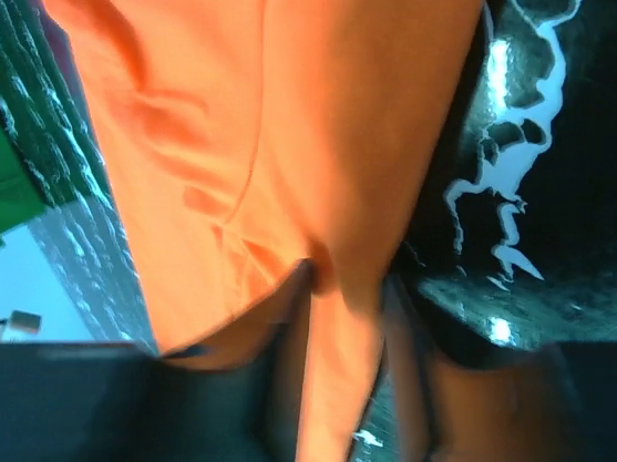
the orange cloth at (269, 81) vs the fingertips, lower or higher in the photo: Higher.
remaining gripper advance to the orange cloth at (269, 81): 0.035 m.
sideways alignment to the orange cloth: 0.023 m left.
